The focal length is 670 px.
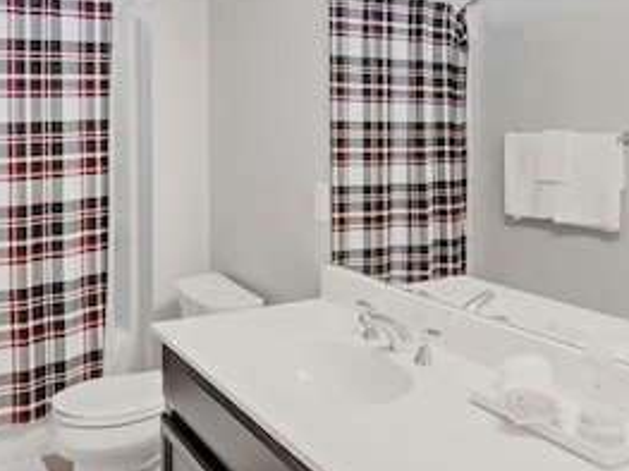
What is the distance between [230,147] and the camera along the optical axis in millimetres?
2624

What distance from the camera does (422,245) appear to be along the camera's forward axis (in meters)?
1.81

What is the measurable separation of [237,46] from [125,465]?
1.55m

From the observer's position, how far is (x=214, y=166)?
2.78 meters

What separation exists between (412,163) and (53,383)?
73.1 inches

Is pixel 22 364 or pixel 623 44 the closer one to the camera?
pixel 623 44

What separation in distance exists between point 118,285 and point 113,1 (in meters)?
1.29

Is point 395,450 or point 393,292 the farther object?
point 393,292

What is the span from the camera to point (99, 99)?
107 inches

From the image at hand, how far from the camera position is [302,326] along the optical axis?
1.85 meters

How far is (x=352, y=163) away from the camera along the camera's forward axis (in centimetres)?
198

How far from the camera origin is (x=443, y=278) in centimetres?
173

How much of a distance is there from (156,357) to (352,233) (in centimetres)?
127

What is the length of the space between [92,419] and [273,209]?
923 mm

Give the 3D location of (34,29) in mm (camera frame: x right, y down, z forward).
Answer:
(-1103, -813, 2558)

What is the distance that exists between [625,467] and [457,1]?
1.05 metres

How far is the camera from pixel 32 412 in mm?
2767

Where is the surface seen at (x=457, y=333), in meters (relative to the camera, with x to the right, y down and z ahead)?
(0.34, 0.23, 1.63)

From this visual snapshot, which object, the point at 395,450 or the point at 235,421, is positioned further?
the point at 235,421

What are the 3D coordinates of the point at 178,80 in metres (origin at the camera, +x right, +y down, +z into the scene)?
(-0.56, -0.64, 2.71)

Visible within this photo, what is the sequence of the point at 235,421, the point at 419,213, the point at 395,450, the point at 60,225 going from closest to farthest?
the point at 395,450, the point at 235,421, the point at 419,213, the point at 60,225

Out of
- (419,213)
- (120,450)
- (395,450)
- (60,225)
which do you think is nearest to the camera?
(395,450)

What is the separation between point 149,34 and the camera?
2634mm
